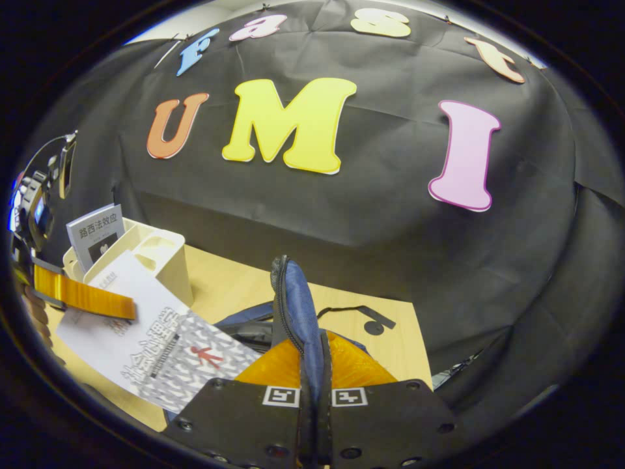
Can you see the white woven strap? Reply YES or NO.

NO

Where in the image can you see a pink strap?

No pink strap in view, so I can't say.

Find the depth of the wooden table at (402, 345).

~44.5 cm

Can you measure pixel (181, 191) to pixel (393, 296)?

~84.7 cm

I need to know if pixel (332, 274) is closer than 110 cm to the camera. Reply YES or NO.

YES

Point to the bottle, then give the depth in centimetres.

I can't find the bottle in this picture.

